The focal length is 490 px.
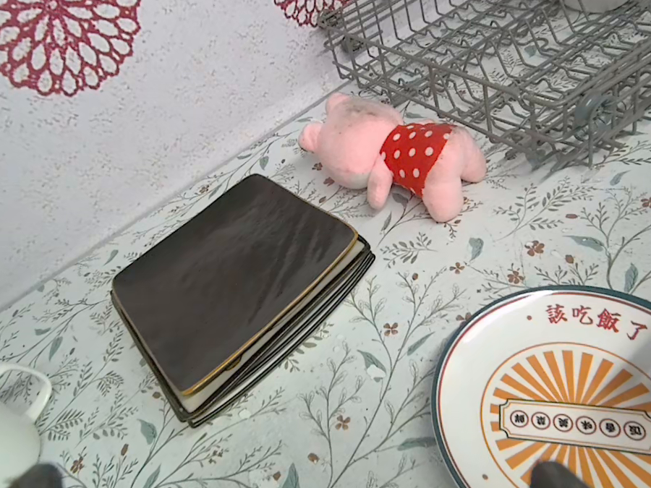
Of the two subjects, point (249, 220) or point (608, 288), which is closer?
point (608, 288)

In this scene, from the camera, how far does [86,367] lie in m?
0.521

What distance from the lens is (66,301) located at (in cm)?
61.0

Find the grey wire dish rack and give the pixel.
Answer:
(514, 84)

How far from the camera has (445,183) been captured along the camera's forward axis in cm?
47.8

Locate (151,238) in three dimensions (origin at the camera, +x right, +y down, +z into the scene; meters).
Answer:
(-0.239, -0.008, 0.649)

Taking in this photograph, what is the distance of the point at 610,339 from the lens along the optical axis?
0.355 m

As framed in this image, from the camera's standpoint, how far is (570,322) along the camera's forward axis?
37.0cm

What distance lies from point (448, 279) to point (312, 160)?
282 millimetres

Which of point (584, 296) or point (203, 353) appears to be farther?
point (203, 353)

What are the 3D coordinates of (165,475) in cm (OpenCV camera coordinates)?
(-13.4, 17.7, 40.6)

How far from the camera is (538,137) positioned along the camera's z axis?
1.676 feet

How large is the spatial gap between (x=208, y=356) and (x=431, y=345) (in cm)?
18.4

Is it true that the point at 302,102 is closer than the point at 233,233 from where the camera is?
No

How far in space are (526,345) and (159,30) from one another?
0.577 meters

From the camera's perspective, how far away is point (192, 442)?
42.0 centimetres

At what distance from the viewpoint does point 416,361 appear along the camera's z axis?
0.406 metres

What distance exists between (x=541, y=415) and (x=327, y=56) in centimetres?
62.0
